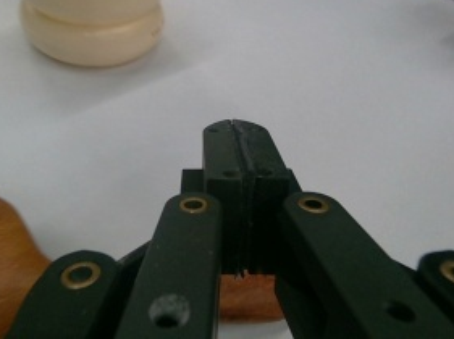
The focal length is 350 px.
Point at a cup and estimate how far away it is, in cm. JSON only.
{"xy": [89, 7], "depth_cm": 21.4}
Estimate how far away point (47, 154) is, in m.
0.198
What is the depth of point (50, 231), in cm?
16.8
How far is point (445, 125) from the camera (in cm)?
26.6
